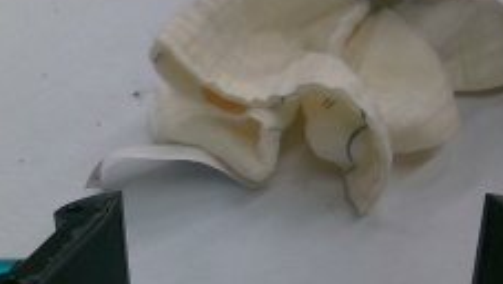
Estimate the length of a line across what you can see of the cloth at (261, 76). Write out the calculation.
Actual size ≈ 11.9 cm
Opposite edges: (161, 31), (422, 148)
Size in pixels = √((422 - 161)² + (148 - 31)²) = 286 px
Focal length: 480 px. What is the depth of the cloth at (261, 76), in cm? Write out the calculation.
Depth = focal length × actual size / size in pixels = 480 × 11.9 / 286 = 20.0 cm
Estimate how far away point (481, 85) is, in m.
0.241
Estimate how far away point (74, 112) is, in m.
0.240
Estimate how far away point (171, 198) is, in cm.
20.2
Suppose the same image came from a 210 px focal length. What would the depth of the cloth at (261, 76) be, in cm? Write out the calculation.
Depth = focal length × actual size / size in pixels = 210 × 11.9 / 286 = 8.7 cm
